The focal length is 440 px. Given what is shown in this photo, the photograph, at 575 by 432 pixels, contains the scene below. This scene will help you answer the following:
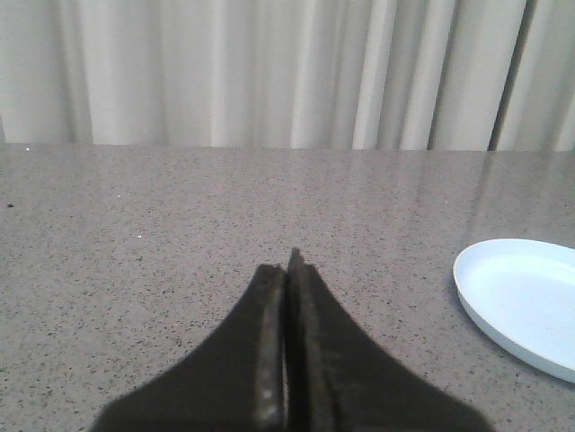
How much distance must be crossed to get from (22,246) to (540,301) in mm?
488

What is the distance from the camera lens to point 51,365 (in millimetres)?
305

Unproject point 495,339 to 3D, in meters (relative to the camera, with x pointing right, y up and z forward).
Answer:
(0.161, -0.112, 0.346)

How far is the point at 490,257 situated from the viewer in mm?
445

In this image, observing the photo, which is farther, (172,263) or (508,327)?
(172,263)

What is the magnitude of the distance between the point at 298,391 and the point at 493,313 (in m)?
0.345

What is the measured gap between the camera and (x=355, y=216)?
53.1cm

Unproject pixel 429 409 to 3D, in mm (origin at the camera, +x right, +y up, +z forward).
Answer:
(19, -29, 60)

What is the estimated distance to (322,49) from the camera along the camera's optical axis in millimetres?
673

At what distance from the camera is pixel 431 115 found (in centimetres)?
74.1

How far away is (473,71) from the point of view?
0.718 metres

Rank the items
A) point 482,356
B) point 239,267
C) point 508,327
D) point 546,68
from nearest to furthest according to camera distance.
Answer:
1. point 482,356
2. point 508,327
3. point 239,267
4. point 546,68

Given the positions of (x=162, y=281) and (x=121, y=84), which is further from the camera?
(x=121, y=84)

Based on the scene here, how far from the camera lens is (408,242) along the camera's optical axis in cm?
48.2

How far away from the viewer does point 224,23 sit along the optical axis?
637mm

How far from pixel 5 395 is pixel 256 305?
27.5 cm

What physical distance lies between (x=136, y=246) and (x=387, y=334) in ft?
0.842

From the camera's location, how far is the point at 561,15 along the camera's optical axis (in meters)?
0.689

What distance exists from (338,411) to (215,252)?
1.277 ft

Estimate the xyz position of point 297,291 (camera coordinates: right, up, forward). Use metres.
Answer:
(0.002, -0.022, 0.104)

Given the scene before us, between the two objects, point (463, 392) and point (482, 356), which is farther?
point (482, 356)

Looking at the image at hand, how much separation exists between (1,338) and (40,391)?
67mm

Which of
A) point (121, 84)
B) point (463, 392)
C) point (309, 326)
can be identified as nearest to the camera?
point (309, 326)
